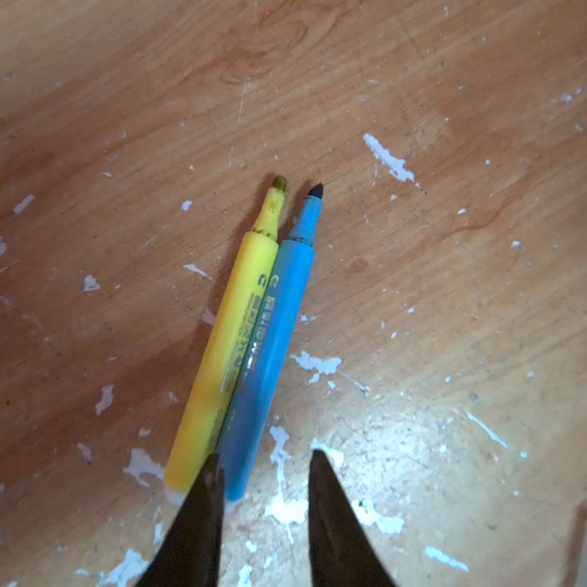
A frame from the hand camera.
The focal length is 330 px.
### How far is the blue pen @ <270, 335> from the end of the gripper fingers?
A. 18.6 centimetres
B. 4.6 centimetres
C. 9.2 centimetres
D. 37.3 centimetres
B

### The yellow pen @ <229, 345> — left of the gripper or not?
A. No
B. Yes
B

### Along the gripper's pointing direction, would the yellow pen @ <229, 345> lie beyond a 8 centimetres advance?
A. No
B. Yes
A

